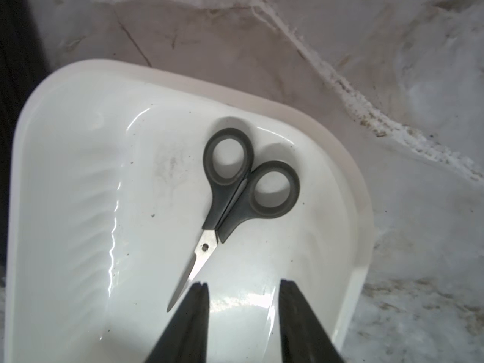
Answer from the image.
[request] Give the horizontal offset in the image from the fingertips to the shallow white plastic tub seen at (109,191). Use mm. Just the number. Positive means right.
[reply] -99
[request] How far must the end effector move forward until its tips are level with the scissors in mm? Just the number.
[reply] 72
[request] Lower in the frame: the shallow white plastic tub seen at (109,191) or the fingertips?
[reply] the fingertips
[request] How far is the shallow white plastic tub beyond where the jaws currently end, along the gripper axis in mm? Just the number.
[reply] 89
